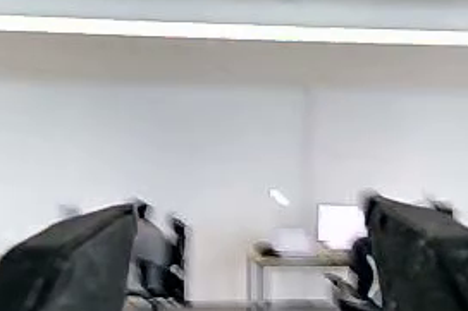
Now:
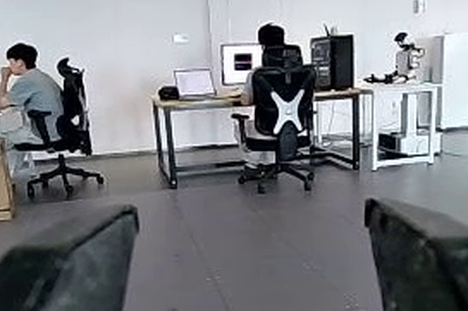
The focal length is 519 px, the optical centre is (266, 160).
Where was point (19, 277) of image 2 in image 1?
on the gripper
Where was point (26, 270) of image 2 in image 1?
on the gripper
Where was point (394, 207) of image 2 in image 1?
on the gripper
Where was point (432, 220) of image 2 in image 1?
on the gripper
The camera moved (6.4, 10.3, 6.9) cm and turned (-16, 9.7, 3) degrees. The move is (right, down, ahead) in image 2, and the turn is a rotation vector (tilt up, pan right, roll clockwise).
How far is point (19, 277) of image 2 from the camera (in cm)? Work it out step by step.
Same point in image 1: it moves with the camera, so can't triangulate
Depth ~ 6.8 cm
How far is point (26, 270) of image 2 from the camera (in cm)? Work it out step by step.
Same point in image 1: it moves with the camera, so can't triangulate
Depth ~ 7.0 cm
